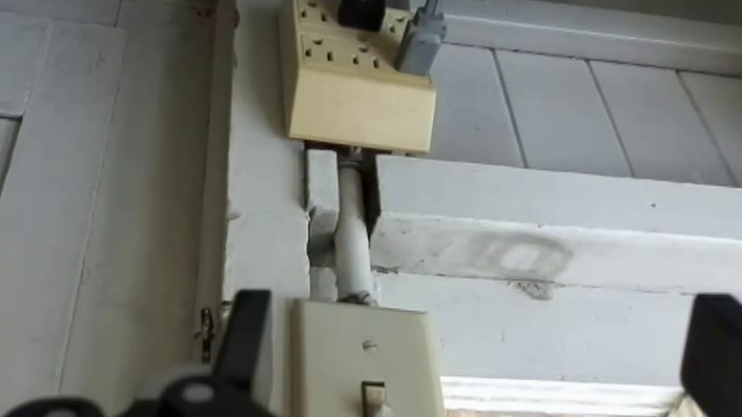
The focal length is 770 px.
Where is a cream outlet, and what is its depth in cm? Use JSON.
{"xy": [363, 106], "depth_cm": 44.0}
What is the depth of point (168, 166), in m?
0.49
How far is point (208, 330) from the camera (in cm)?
36.3
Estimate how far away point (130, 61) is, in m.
0.55
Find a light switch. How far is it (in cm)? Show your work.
Location: (369, 368)
Edges: (290, 396), (443, 398)
Span in the image = sqrt((443 - 290)^2 + (398 - 396)^2) = 153 px
Actual span ≈ 6.9 cm
Distance from the camera = focal length * actual span / span in the image = 770 * 6.9 / 153 = 34.7 cm
